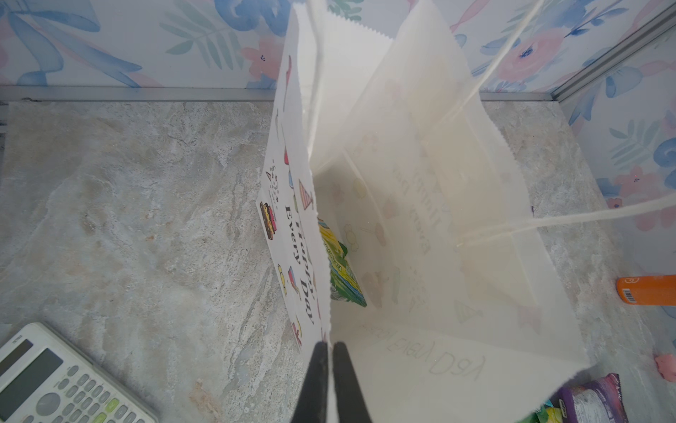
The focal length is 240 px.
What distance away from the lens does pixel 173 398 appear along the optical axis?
0.268 metres

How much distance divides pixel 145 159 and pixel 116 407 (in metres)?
0.279

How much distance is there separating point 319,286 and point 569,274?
640 mm

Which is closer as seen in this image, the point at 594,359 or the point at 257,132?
the point at 257,132

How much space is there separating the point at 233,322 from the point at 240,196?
0.537 feet

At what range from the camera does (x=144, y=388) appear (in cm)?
26.4

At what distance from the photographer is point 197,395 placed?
0.903ft

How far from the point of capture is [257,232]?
1.139ft

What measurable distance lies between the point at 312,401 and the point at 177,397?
312mm

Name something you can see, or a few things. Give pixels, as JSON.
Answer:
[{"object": "green packet", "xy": [341, 275]}]

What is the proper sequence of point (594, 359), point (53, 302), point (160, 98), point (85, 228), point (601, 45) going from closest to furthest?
point (53, 302)
point (85, 228)
point (160, 98)
point (594, 359)
point (601, 45)

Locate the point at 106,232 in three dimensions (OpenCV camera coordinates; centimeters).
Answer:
(-29.2, 2.5, 29.6)

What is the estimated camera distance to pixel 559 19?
0.471 metres

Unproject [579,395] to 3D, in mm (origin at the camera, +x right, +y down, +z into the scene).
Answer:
(388, 276, 385)

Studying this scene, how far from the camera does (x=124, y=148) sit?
330mm

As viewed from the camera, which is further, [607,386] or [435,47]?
[607,386]

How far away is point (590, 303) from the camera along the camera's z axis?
0.492 metres

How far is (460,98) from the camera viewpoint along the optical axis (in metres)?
0.137
